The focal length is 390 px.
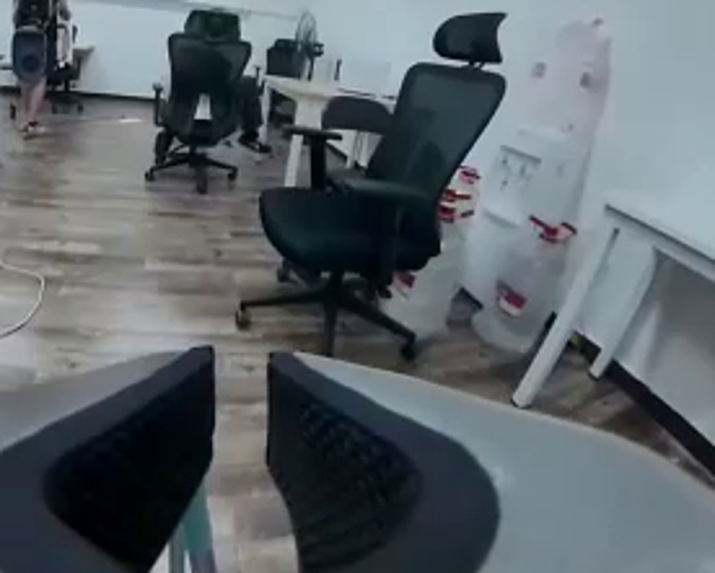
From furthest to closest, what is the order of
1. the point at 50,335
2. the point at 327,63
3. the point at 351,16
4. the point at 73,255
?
the point at 327,63, the point at 351,16, the point at 73,255, the point at 50,335

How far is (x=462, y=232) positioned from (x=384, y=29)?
7.382ft

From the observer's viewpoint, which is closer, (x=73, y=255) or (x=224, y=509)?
(x=224, y=509)

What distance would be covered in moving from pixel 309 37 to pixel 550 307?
10.906ft

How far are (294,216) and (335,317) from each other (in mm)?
386

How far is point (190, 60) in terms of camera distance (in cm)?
181.5

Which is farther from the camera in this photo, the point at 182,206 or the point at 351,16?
the point at 351,16

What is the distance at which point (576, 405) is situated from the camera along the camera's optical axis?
58.88 inches

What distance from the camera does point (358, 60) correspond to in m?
2.42

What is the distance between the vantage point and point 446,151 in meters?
1.21

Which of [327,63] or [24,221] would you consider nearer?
[24,221]

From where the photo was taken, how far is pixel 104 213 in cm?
172.2

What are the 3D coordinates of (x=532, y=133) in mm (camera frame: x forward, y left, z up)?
(1575, -761, 593)

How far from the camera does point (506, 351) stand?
66.96 inches

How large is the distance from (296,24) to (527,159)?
160.48 inches

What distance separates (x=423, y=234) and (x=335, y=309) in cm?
41.8

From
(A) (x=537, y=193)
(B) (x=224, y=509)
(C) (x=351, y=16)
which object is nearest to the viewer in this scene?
(B) (x=224, y=509)

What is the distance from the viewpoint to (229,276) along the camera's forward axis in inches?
64.69

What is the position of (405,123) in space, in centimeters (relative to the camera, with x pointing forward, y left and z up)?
(138.9, -19.8, 58.7)

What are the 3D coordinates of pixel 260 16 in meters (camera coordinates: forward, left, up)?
(3.992, 1.073, 3.327)

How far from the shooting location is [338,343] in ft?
4.90

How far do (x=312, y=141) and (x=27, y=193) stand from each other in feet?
5.50

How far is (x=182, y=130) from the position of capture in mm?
2053
